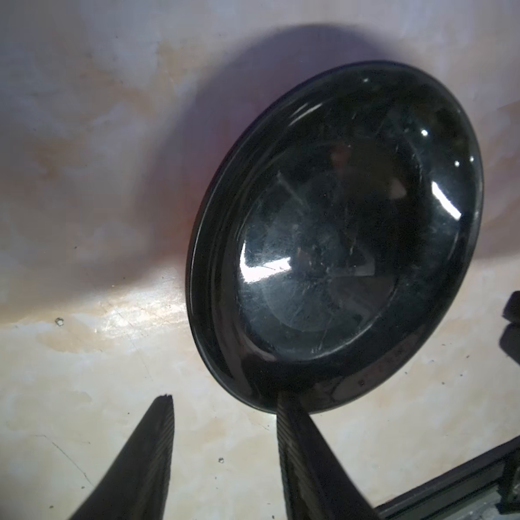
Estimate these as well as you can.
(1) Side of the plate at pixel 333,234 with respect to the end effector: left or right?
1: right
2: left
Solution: 1: right
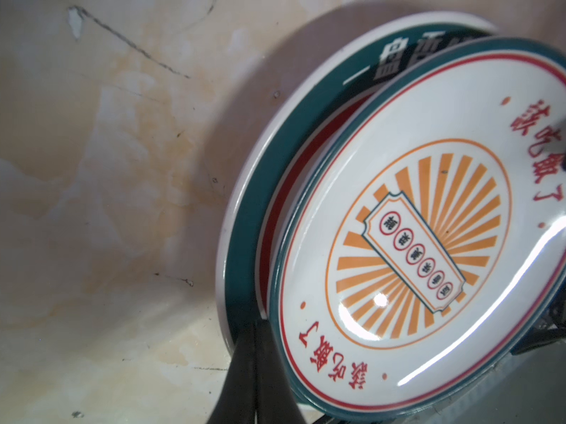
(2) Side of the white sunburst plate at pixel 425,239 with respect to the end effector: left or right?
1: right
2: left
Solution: 1: right
